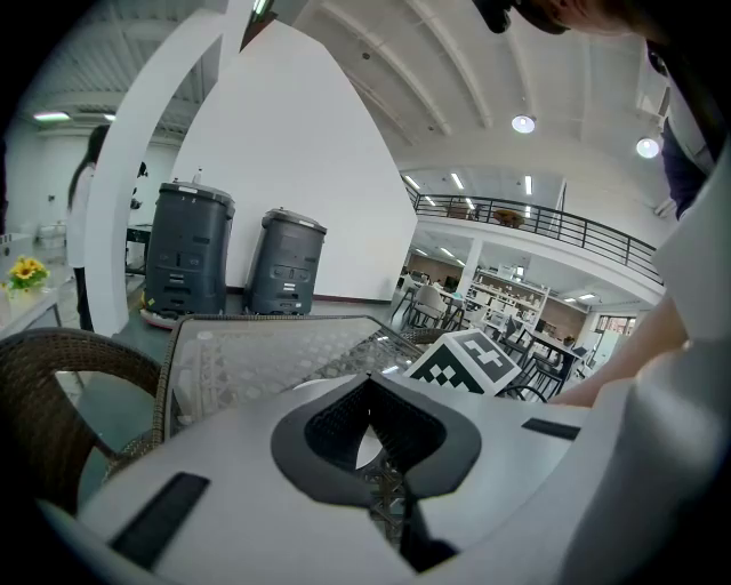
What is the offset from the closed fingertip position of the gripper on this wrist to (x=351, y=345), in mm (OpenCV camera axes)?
(-53, 92, 347)

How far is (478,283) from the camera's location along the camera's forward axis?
4124 millimetres

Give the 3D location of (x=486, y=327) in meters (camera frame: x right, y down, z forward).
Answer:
(3.258, 0.972, 4.177)

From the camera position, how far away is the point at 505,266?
3800 mm

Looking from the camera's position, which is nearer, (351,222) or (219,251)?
(219,251)

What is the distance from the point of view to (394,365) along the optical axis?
1.422 ft

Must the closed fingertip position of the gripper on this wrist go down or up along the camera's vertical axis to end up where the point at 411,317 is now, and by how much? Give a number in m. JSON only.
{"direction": "down", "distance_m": 0.415}

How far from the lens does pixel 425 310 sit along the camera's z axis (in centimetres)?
232.1

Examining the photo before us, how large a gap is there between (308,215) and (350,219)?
650 millimetres

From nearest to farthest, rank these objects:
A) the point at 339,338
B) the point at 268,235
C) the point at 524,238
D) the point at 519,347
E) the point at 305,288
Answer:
the point at 339,338 → the point at 268,235 → the point at 305,288 → the point at 519,347 → the point at 524,238

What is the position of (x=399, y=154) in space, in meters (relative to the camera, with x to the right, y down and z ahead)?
(1.262, -5.538, 5.817)

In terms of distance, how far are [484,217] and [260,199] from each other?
557.3 cm

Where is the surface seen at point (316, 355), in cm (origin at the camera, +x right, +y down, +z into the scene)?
(-11.3, 14.3, 36.5)

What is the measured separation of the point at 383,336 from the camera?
574 mm

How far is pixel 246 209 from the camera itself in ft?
5.024

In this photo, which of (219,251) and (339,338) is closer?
(339,338)

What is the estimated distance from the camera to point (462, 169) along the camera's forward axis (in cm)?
509.4

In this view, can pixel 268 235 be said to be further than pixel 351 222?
No

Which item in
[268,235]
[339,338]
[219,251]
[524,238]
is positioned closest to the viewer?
[339,338]

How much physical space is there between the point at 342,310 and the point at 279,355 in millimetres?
2292

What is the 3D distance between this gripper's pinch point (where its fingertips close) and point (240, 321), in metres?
0.397

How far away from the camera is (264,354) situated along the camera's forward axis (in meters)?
0.301

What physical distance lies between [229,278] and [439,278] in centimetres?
706.2

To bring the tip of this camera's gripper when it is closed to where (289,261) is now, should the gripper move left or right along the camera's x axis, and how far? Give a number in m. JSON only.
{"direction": "left", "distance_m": 0.666}

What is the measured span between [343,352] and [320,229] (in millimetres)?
1306

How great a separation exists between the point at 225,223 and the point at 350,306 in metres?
2.147

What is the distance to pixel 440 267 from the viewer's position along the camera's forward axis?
694.8 centimetres
